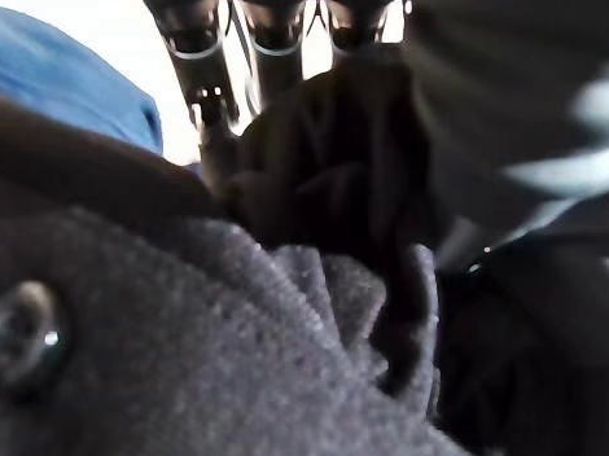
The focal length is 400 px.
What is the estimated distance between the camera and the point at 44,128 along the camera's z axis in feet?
0.200

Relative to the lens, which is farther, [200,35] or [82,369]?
[200,35]

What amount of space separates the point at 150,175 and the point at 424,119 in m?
0.044

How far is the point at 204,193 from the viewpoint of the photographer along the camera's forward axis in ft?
0.202

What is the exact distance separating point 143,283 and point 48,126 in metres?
0.030

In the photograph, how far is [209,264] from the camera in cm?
5.7

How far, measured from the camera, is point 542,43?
1.85 inches

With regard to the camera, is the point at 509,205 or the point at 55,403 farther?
the point at 509,205

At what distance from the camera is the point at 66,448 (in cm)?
4.4

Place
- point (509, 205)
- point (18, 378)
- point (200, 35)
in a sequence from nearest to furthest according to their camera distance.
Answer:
point (18, 378)
point (509, 205)
point (200, 35)

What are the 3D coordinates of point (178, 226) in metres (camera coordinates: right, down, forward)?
(-0.018, 0.000, 0.058)

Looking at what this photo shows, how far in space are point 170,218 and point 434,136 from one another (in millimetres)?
44

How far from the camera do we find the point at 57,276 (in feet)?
0.174

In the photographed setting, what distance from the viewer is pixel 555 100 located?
0.052m

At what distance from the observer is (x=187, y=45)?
0.349 feet

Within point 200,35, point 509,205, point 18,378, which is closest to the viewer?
point 18,378

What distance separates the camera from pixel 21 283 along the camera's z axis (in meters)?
0.051

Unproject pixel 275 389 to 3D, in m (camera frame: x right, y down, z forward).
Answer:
(-0.004, 0.020, 0.050)

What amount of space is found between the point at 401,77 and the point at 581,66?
0.038 meters

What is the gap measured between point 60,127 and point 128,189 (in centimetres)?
1.6

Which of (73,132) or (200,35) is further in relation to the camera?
(200,35)

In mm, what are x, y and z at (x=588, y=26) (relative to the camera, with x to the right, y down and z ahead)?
(30, -21, 44)
